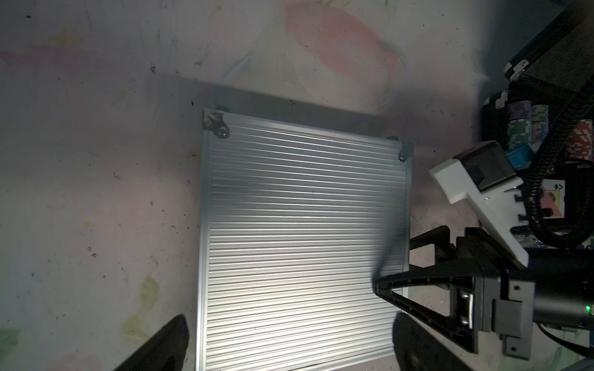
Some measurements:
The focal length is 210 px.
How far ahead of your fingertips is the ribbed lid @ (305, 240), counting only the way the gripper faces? Looking down the gripper's axis, the fingertips are behind the ribbed lid @ (305, 240) by 8.6cm.
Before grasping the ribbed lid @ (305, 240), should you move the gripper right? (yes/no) yes
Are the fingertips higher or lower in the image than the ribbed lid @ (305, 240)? In the image, the fingertips appear lower than the ribbed lid @ (305, 240).
